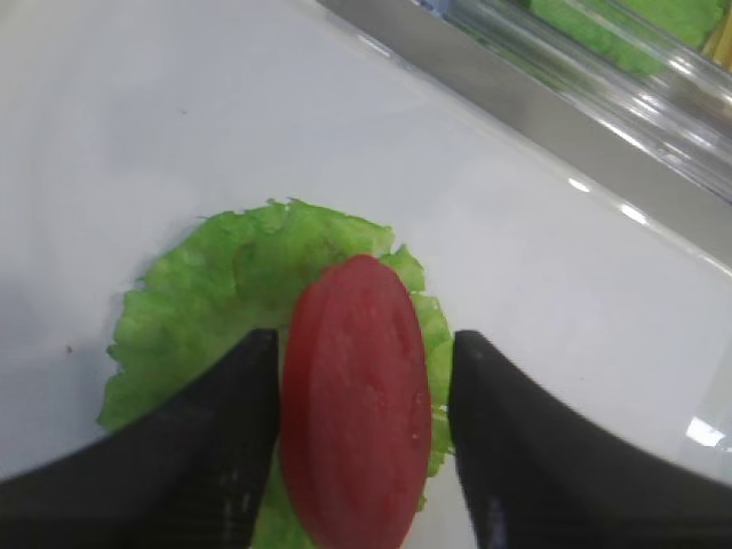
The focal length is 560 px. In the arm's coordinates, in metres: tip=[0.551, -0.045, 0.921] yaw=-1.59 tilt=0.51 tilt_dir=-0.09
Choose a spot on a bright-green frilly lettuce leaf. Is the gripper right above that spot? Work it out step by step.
Bright-green frilly lettuce leaf: at (235, 279)
Where the gripper would land: (355, 354)
Error right in the image ≈ -0.041 m
Error up in the image ≈ 0.025 m
Image right, in the arm's axes = (cos(yaw), sin(yaw)) = (cos(-1.59), sin(-1.59)) = (-0.019, -1.000)
Image up, in the arm's axes = (-sin(yaw), cos(yaw)) = (1.000, -0.019)
Move = error right · image right + error up · image up = -0.041 · (-0.019, -1.000) + 0.025 · (1.000, -0.019) = (0.026, 0.041) m
New position = tip + move = (0.551, -0.045) + (0.026, 0.041) = (0.577, -0.004) m
Distance to move = √(0.026² + 0.041²) = 0.049 m
Lined up (within 0.02 m)? 0.049 ≥ 0.02, so no
